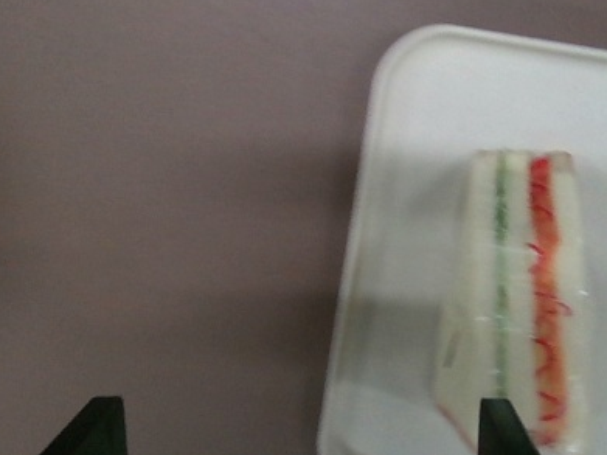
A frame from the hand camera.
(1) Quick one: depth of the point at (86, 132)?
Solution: Approximately 33 cm.
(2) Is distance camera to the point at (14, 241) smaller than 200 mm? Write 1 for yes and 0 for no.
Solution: 0
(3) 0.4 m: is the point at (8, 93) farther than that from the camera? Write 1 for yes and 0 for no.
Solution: 0
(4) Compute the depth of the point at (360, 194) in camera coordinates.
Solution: Looks like 31 cm.
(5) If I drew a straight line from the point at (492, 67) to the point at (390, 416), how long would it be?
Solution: Roughly 20 cm.
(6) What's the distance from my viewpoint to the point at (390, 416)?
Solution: Looks like 35 cm.
